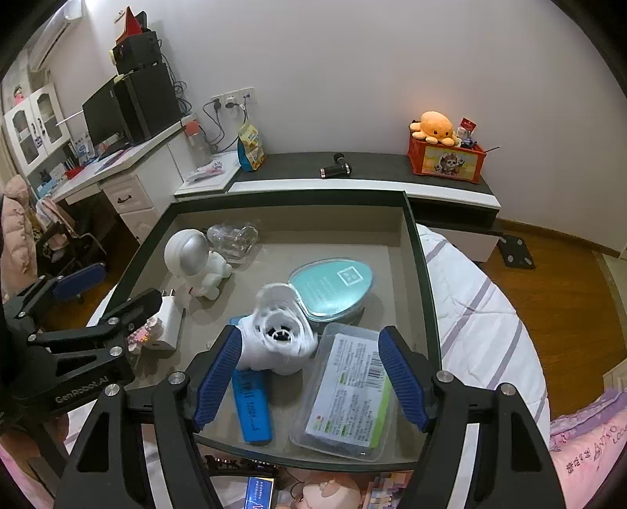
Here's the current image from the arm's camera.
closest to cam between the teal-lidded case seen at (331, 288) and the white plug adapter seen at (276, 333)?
white plug adapter
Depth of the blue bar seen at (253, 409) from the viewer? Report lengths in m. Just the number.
0.142
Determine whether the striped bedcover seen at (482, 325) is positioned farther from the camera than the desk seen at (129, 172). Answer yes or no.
no
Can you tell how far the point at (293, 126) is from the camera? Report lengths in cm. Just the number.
103.3
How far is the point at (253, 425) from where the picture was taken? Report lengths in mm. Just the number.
135
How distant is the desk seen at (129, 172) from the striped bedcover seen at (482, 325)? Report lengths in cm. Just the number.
113.4
